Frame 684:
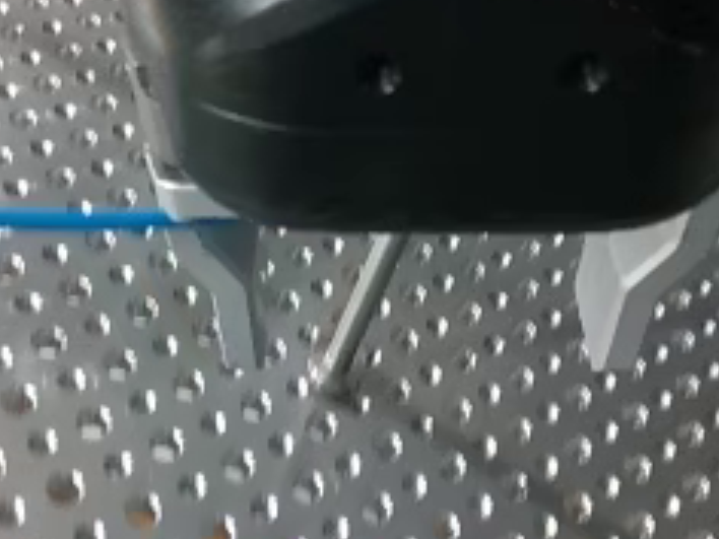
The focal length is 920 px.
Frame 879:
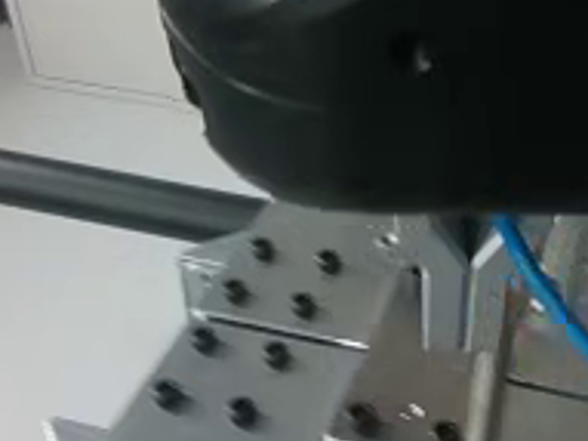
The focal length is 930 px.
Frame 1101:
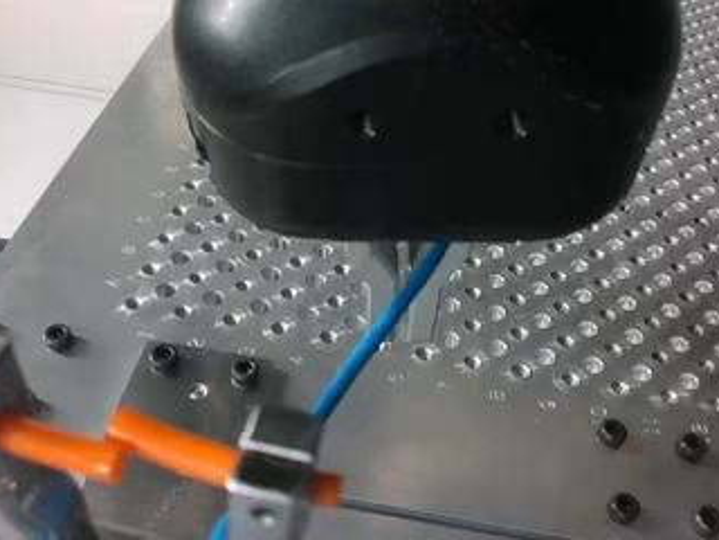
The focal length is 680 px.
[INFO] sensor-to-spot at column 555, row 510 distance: 24 cm
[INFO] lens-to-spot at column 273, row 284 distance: 30 cm
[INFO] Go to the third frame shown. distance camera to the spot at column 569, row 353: 29 cm
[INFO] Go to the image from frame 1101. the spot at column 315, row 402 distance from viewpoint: 26 cm
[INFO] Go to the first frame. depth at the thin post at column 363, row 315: 26 cm
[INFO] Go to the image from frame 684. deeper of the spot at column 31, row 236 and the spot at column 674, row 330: the spot at column 674, row 330
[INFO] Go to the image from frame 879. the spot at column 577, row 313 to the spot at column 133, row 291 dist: 119 cm
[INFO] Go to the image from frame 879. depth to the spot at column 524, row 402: 33 cm
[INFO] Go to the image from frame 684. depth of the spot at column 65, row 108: 32 cm
